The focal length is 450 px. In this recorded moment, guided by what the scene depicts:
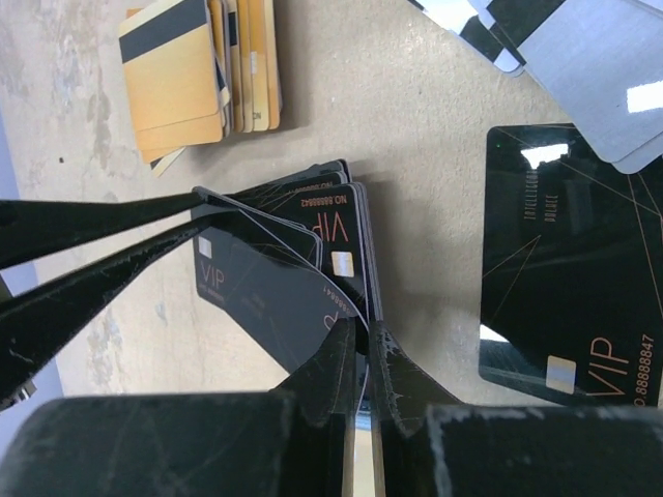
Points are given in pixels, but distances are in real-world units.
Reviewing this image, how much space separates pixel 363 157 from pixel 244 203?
52 millimetres

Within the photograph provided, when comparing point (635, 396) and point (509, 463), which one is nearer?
point (509, 463)

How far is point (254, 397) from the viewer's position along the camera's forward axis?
0.034 m

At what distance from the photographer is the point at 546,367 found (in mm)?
136

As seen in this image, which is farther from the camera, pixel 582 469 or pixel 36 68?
pixel 36 68

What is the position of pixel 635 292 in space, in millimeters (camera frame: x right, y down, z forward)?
(82, 12, 114)

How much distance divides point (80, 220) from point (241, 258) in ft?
0.200

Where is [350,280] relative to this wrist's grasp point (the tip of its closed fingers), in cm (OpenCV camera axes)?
(-0.5, -1.8, 0.4)

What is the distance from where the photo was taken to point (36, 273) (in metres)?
0.582

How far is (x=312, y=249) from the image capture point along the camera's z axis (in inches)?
6.39

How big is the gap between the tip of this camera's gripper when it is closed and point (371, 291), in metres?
0.014

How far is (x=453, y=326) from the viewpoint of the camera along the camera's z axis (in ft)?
0.522

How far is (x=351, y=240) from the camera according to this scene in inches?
5.85

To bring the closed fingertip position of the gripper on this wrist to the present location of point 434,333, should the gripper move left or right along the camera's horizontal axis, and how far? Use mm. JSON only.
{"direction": "right", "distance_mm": 27}

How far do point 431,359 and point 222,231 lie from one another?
104 mm

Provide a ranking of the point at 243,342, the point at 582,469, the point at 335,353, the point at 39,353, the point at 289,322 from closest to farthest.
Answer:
the point at 582,469, the point at 335,353, the point at 39,353, the point at 289,322, the point at 243,342

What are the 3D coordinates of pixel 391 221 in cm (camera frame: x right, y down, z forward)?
(2.3, -1.0, 17.0)

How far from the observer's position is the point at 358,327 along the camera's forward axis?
0.479ft

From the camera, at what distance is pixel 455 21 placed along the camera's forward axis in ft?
0.375

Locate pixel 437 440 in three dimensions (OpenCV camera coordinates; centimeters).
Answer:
(0.8, 1.4, 3.1)

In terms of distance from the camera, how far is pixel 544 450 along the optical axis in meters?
0.030

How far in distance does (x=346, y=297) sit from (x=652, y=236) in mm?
92

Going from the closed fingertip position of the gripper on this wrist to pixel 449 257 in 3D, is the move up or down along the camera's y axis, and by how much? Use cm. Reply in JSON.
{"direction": "up", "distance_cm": 2.5}

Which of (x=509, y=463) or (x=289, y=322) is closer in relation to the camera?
(x=509, y=463)

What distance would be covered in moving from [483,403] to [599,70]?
0.118 m

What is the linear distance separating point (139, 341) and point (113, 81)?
199mm

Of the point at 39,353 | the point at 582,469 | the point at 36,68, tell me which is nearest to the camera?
the point at 582,469
